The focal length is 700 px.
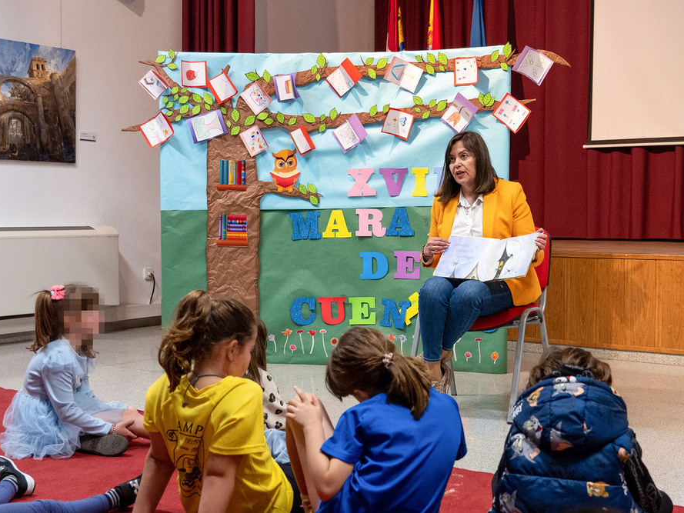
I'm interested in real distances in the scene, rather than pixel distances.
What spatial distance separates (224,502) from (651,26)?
4012mm

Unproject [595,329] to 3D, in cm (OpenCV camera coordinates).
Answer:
(133, 38, 369)

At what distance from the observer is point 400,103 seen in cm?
324

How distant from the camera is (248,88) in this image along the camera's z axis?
11.0 ft

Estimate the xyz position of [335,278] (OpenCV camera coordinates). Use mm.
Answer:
(-30, 107, 3353)

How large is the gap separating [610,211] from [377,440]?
3649 mm

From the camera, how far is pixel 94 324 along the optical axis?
201cm

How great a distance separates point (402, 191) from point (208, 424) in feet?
7.06

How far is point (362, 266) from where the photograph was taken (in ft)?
10.9

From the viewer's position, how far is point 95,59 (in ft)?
15.0

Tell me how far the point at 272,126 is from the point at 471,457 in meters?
1.92

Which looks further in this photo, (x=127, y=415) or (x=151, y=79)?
(x=151, y=79)

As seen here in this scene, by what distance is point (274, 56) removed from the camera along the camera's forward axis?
336 cm

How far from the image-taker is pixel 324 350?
11.0 feet

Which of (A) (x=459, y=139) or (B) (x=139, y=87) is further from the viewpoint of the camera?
(B) (x=139, y=87)

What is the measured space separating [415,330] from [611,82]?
2.56 metres

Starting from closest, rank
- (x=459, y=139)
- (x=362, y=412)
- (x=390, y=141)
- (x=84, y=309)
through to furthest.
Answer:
(x=362, y=412)
(x=84, y=309)
(x=459, y=139)
(x=390, y=141)

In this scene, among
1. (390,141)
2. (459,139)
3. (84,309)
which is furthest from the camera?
(390,141)

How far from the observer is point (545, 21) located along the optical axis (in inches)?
180

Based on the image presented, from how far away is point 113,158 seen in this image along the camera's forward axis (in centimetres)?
469

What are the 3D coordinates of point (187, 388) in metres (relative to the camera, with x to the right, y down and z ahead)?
(-0.29, 0.24, 1.30)

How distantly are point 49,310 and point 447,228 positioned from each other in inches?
57.3

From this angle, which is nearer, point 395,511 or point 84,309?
point 395,511
